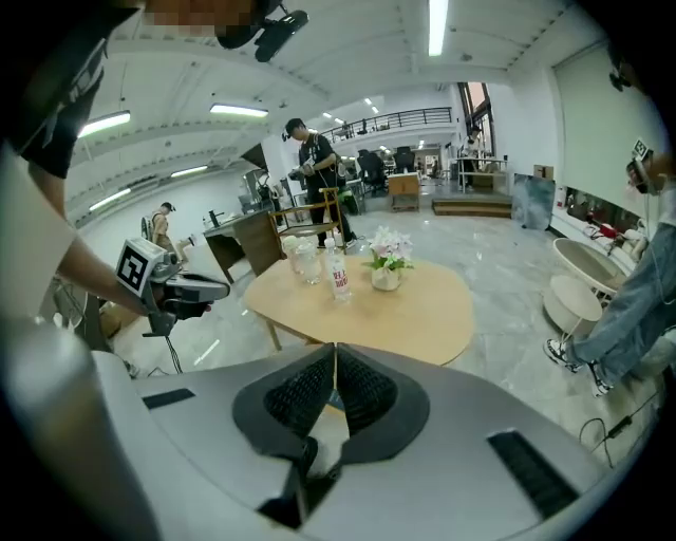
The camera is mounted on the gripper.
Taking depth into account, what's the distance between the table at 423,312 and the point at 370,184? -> 13.3 feet.
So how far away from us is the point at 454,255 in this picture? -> 4.7 feet.
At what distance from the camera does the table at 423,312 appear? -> 1.4 feet.
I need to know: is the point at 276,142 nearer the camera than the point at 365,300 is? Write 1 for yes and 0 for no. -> 0
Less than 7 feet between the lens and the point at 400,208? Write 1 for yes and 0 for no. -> 0
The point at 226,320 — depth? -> 4.2 feet.
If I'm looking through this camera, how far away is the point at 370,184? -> 12.4 feet.
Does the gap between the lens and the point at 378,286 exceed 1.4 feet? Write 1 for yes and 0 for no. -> 1
